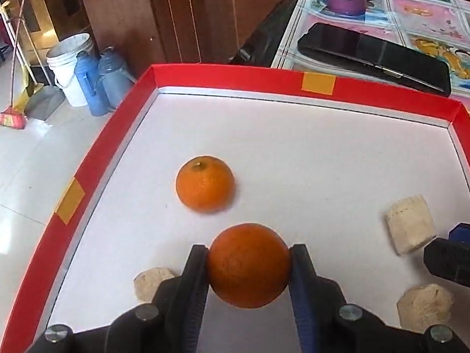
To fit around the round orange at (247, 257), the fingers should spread 3.0 centimetres.
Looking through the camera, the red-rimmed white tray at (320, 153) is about 19.8 centimetres away.
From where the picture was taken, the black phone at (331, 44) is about 29.7 centimetres away.
